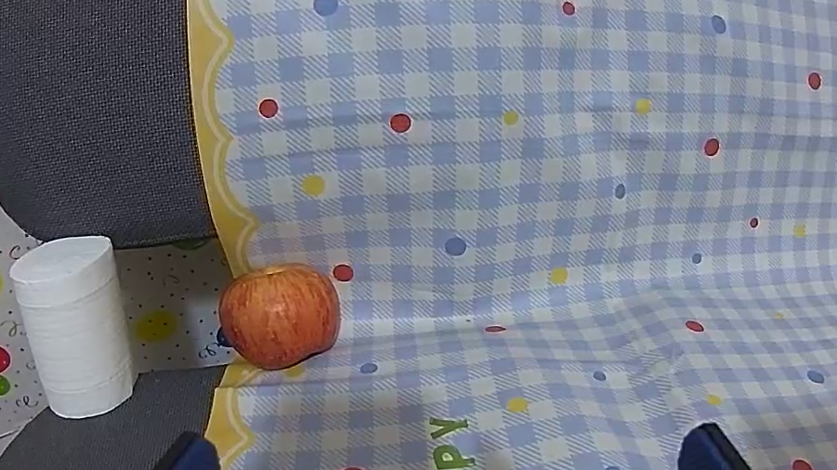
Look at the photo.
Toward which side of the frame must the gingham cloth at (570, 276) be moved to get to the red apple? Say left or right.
Left
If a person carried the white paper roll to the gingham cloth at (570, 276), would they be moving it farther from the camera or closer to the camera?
Farther
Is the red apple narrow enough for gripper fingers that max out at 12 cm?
Yes
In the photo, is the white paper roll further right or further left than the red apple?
Left
